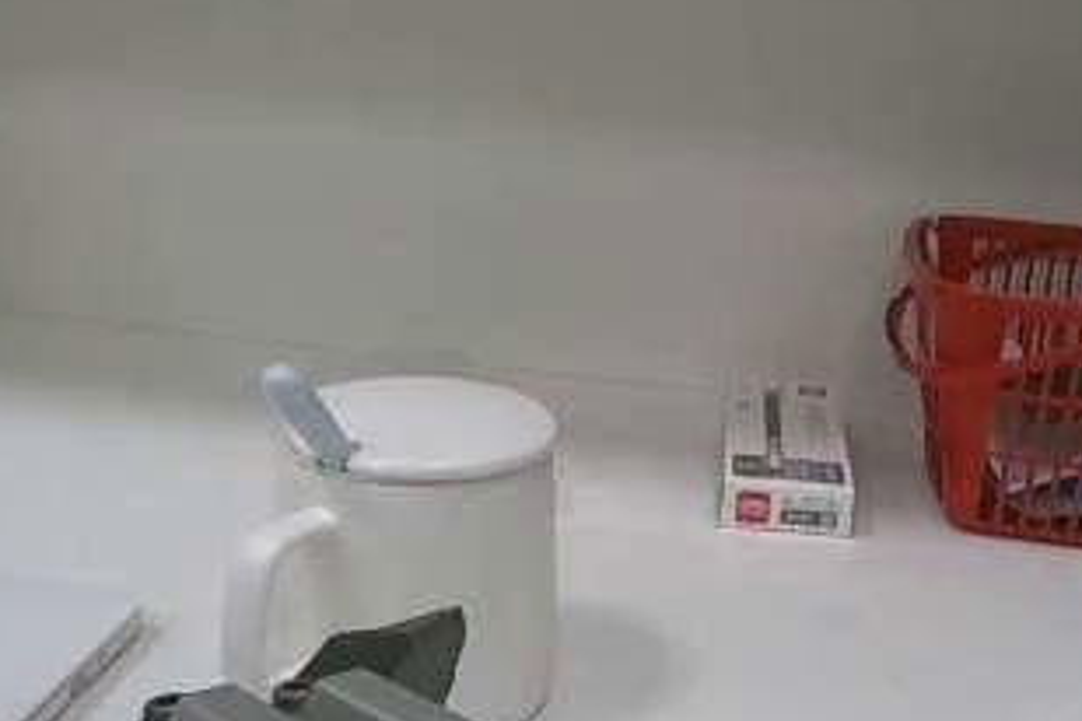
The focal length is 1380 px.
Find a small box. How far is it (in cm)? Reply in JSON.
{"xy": [786, 470], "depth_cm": 60.9}
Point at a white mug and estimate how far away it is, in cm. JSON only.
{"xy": [418, 519], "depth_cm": 39.5}
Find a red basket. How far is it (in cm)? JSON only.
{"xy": [1048, 337], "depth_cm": 56.8}
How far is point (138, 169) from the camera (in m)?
0.777
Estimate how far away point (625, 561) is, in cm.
55.9
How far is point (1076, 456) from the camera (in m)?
0.592
